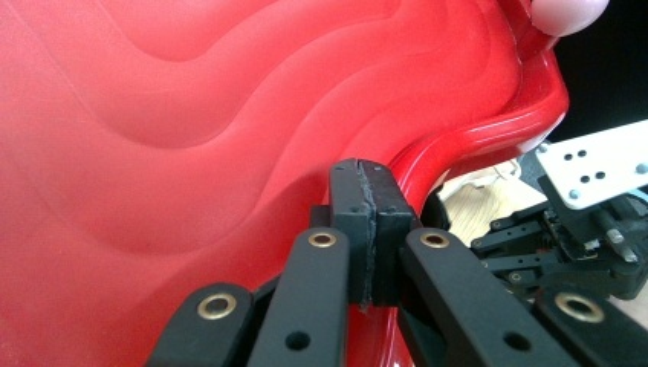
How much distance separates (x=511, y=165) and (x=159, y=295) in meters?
0.491

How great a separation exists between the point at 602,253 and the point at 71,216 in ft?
0.875

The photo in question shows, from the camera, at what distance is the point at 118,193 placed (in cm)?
8.6

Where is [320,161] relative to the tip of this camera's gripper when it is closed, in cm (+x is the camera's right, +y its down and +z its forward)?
(-1.1, -1.0, 0.4)

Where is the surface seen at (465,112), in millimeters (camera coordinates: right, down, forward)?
(66, -33, 155)

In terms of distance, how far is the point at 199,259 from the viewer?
0.094 meters

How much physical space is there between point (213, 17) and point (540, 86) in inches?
6.13

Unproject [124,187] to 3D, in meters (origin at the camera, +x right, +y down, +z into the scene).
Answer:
(-0.053, 0.001, 0.087)

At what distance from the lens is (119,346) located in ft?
0.274

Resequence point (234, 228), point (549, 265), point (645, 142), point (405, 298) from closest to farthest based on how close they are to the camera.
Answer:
1. point (405, 298)
2. point (234, 228)
3. point (645, 142)
4. point (549, 265)

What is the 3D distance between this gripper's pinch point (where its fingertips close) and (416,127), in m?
0.048

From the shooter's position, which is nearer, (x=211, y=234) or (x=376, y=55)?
(x=211, y=234)

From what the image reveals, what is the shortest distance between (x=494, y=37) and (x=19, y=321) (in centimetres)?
22.1

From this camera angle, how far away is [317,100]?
0.397 ft

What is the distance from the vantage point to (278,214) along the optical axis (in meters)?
0.105

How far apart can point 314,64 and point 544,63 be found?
13.2 centimetres

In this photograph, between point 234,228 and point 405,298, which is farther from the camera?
point 234,228

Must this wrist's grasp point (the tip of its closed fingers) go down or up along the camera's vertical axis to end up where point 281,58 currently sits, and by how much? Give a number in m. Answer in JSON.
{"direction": "up", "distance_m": 0.046}

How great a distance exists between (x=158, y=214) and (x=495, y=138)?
126 mm

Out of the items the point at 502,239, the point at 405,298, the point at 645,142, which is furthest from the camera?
the point at 502,239

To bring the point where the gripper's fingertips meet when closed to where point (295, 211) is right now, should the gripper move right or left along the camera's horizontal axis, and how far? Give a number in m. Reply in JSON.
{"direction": "left", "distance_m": 0.019}

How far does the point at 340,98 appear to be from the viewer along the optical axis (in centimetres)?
12.6

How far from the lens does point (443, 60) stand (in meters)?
0.157

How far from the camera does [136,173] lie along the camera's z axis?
89 mm

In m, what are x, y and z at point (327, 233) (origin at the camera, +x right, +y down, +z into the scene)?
(0.001, 0.011, 0.075)

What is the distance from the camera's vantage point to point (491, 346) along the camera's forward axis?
0.046 meters

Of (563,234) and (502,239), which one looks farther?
(502,239)
